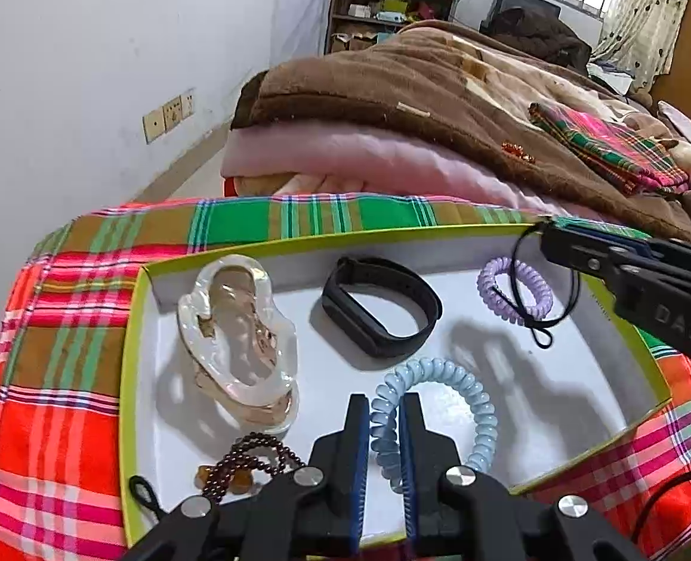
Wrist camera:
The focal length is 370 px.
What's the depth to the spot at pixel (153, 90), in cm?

86.7

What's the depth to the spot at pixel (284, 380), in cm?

13.7

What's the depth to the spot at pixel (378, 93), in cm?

40.9

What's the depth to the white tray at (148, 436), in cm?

14.2

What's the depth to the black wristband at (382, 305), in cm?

21.4

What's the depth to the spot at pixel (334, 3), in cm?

175.8

